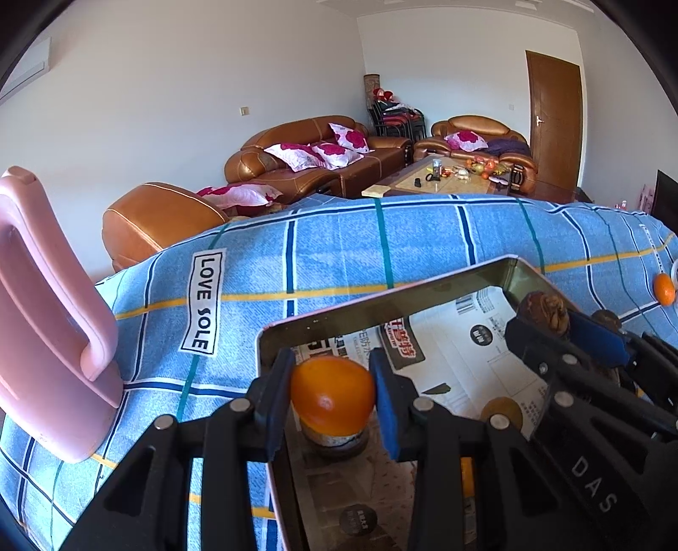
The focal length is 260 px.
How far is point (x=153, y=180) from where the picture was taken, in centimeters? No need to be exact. The depth is 154 centimeters.
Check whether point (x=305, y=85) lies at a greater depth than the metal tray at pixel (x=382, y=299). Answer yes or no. Yes.
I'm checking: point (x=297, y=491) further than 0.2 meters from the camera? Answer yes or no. No.
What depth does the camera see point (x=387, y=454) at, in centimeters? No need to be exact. About 12 centimeters.
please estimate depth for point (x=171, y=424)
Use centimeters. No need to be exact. The depth is 6 centimeters.
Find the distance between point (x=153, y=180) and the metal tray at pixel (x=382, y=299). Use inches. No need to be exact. Estimated: 85 inches.
